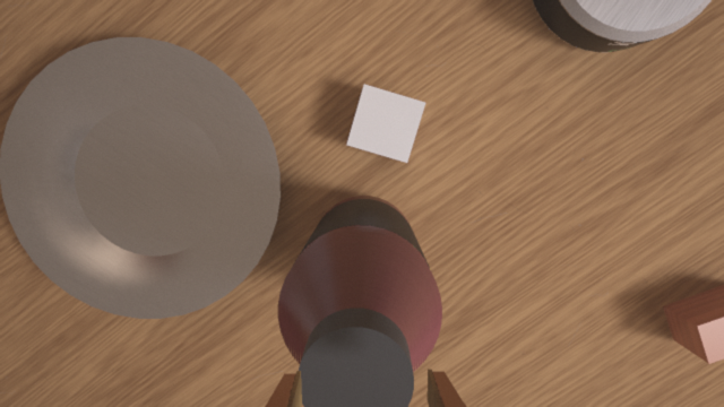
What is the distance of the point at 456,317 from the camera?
0.269 metres

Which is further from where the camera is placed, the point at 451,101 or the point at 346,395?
the point at 451,101

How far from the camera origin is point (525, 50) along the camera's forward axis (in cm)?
24.7

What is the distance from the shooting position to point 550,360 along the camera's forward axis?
0.272 m

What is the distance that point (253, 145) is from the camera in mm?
244

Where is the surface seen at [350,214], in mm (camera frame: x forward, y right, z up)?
(198, -5, -5)

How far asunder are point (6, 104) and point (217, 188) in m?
0.129

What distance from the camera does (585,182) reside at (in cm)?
25.6

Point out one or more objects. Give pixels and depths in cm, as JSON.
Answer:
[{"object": "block", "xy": [386, 123], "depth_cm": 23.4}, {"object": "bottle", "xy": [362, 288], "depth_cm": 13.6}, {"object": "plate", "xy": [139, 178], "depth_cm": 25.7}]

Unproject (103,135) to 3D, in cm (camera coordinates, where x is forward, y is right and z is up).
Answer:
(25.4, -14.5, 3.8)

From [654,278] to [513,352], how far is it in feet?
0.302

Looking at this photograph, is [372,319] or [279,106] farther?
[279,106]

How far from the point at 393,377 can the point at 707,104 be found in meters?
0.247

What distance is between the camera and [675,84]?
24.8 cm

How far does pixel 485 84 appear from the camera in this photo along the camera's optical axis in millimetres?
250

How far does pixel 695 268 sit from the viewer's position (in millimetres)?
262

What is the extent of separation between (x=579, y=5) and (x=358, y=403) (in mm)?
199

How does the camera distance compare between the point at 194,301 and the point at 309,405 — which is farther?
the point at 194,301
